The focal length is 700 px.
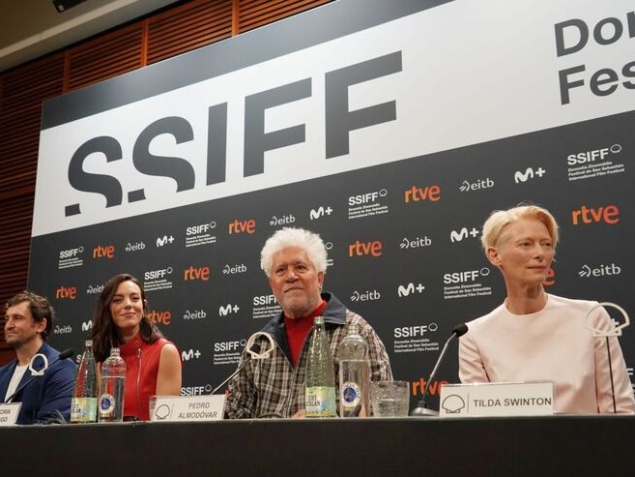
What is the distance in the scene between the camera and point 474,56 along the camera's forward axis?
10.6ft

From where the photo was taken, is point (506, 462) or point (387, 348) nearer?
point (506, 462)

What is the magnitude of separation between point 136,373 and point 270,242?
0.74 meters

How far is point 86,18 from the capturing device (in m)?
4.98

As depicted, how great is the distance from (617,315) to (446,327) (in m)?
0.70

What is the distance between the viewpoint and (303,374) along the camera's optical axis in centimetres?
244

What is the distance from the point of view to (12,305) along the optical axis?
3.51 meters

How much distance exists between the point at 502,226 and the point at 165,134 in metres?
2.56

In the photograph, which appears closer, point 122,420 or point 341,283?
point 122,420

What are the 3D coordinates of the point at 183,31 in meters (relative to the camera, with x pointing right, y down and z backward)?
(-0.91, -1.40, -4.71)

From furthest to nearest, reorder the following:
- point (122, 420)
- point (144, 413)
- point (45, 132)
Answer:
point (45, 132) → point (144, 413) → point (122, 420)

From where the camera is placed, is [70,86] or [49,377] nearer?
[49,377]

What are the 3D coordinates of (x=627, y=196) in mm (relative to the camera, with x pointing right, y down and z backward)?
(1216, -163, -2754)

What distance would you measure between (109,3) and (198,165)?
1.68 m

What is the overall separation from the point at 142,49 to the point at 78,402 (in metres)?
3.47

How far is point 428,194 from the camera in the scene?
10.6ft

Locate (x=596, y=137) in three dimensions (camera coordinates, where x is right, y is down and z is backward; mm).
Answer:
(1135, -409, -2854)

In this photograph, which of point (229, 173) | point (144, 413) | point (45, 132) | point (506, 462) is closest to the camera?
point (506, 462)

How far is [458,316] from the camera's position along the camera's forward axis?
3034 millimetres

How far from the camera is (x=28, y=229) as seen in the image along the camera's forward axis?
203 inches

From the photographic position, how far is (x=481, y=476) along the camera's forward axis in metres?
1.21

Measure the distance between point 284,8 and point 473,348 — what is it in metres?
2.83

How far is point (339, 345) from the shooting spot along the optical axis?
241 centimetres
